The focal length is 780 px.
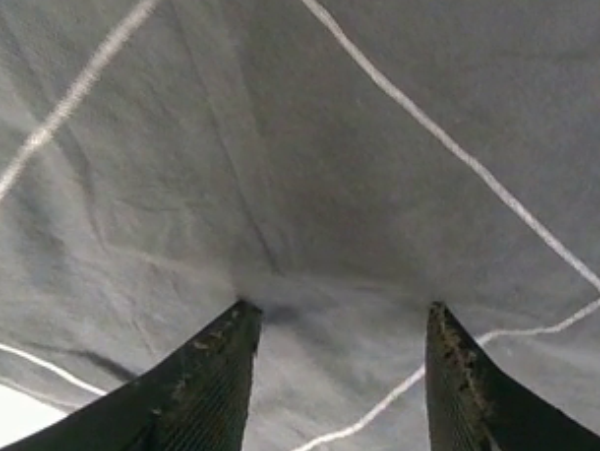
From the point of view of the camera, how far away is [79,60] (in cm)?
10.9

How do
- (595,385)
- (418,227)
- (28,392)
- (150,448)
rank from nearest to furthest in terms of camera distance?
(150,448) → (418,227) → (595,385) → (28,392)

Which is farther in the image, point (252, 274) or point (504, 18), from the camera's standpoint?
point (252, 274)

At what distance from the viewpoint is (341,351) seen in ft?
0.498

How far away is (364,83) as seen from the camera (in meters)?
0.106

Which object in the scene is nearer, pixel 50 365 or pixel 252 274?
pixel 252 274

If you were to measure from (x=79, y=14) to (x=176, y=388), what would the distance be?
0.166ft

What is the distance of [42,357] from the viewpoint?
0.163 meters

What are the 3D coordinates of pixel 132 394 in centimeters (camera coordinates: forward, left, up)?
(10.1, 2.1, -2.2)

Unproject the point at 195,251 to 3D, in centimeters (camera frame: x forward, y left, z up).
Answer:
(13.4, 1.8, -0.4)

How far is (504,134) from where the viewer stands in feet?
0.361

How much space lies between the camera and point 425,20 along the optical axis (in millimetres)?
99

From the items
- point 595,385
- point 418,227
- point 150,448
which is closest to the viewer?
point 150,448

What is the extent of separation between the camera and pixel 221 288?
0.141 m

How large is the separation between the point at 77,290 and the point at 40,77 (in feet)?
0.151

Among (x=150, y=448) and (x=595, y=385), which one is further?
(x=595, y=385)

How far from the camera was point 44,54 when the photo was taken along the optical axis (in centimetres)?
10.9

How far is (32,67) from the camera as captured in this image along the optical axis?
110mm

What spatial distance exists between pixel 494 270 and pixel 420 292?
0.014 m

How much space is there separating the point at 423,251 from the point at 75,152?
0.058 m

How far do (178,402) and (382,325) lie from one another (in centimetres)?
5.7

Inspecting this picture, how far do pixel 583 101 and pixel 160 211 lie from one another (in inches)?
2.67

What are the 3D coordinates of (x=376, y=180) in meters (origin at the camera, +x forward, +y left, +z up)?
(0.119, -0.012, 0.007)
